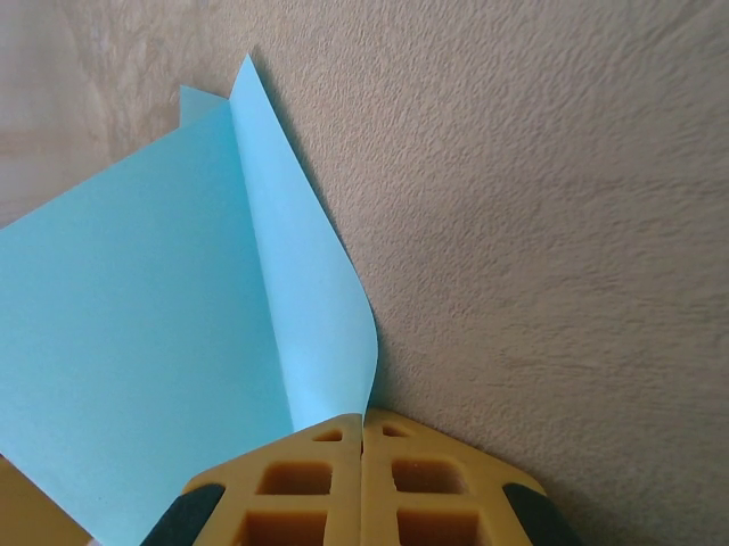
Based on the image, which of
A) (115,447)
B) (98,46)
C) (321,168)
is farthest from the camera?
(98,46)

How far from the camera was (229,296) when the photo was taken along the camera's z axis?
0.11 m

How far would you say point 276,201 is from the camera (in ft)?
0.31

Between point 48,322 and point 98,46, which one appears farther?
point 98,46

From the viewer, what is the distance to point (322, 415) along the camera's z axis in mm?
103

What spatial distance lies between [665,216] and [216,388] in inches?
3.87

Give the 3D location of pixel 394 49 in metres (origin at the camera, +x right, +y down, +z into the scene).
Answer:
(0.005, -0.031, 0.063)

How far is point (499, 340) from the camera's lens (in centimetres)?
6.5

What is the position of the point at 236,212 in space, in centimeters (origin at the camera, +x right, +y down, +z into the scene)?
(-2.9, -1.3, 10.3)

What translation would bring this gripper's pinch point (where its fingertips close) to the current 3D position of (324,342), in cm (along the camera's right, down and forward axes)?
(-0.9, -1.9, 0.1)

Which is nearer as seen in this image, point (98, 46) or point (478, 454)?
point (478, 454)

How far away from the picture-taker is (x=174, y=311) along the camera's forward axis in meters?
0.10

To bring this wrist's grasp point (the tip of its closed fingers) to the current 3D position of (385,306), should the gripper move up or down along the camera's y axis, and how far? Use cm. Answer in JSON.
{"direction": "up", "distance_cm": 2.7}

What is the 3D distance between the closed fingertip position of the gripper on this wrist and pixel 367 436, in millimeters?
16

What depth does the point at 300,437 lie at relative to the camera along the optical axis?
7.9 centimetres

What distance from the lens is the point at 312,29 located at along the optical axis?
0.07 metres

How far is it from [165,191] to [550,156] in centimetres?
8.0

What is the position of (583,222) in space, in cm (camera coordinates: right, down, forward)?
(2.6, -0.6, 5.2)

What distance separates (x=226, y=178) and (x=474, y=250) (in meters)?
0.06

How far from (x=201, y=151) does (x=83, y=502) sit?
0.09 metres

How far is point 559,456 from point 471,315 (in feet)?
0.08

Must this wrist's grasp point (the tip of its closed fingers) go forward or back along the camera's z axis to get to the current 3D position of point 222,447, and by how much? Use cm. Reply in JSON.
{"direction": "forward", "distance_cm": 2.0}

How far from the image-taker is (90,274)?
0.10 meters

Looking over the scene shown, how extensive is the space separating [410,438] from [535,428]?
2.2 centimetres

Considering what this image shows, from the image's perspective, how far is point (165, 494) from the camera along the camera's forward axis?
11.1 centimetres

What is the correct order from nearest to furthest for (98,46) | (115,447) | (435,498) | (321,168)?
(435,498)
(321,168)
(115,447)
(98,46)
